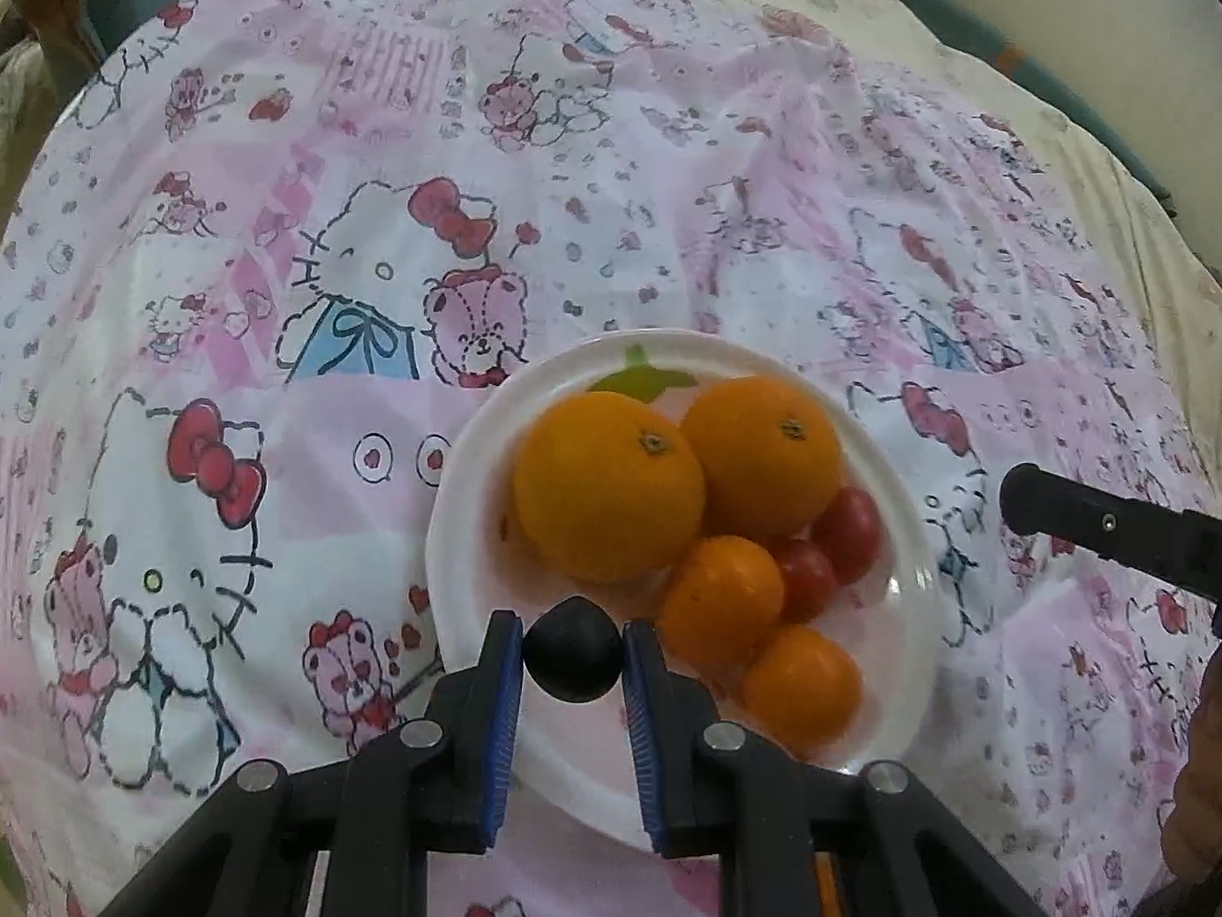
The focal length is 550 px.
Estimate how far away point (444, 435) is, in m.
0.189
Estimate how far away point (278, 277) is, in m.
0.196
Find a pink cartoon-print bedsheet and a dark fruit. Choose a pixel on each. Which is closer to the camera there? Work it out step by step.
Pink cartoon-print bedsheet: pixel (214, 299), depth ≈ 17.7 cm
Dark fruit: pixel (573, 646), depth ≈ 11.3 cm
Depths: 11.3 < 17.7
Answer: dark fruit
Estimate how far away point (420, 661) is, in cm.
15.9
